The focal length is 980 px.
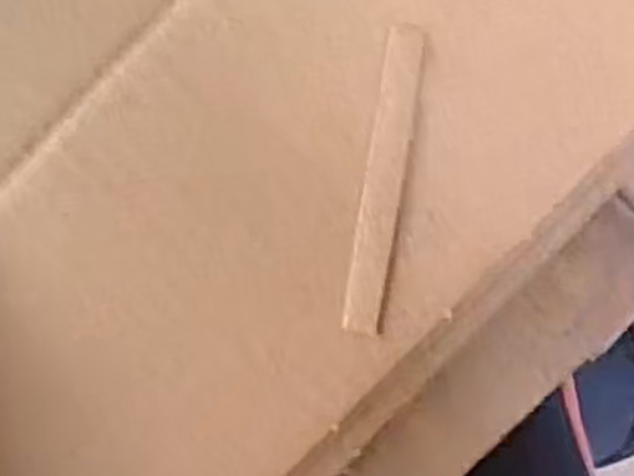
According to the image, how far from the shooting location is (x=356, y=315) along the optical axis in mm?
153

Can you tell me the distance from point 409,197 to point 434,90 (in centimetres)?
1.7

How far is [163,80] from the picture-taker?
0.491ft

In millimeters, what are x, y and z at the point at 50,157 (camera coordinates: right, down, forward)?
(-40, -12, 152)

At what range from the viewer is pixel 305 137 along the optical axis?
0.490ft

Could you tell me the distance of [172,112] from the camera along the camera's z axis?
15.0 centimetres

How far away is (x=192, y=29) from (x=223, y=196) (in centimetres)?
2.6

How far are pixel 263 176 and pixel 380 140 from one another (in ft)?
0.062

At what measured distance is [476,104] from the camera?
147mm

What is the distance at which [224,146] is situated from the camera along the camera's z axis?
15.1 cm

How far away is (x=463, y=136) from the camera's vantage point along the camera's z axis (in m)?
0.148

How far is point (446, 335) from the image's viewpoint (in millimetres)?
157

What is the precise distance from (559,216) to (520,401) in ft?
0.110

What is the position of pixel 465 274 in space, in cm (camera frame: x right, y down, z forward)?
(2.3, 0.6, 15.2)

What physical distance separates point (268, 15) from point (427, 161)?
1.29 inches

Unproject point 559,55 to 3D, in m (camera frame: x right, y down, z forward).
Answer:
(0.037, -0.028, 0.145)

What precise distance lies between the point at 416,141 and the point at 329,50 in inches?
0.75

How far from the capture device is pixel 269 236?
15.3 cm
